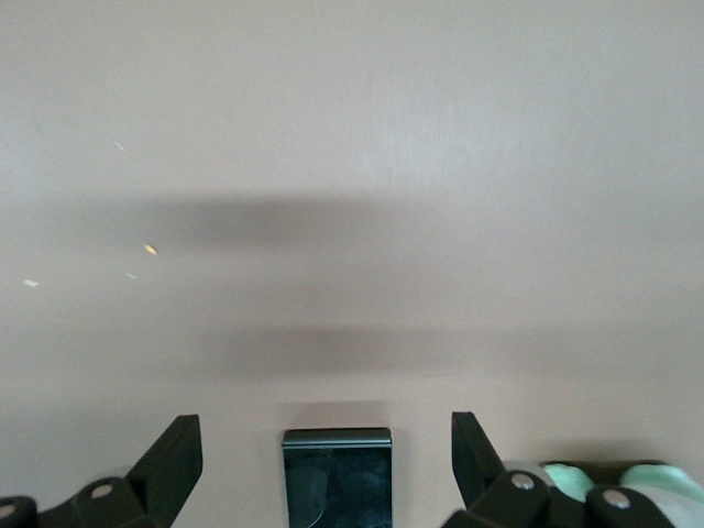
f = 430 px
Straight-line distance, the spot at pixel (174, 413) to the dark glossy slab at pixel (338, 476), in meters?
0.116
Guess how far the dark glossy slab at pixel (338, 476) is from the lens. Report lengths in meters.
0.276
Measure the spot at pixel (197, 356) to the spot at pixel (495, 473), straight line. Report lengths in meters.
0.211
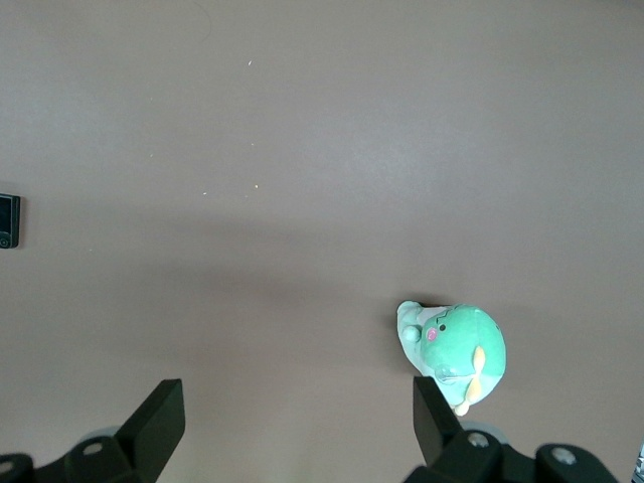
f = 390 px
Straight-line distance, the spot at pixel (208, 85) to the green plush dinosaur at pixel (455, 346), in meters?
0.496
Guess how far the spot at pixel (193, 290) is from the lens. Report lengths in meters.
0.621
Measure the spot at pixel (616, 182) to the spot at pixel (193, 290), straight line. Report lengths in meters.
0.675
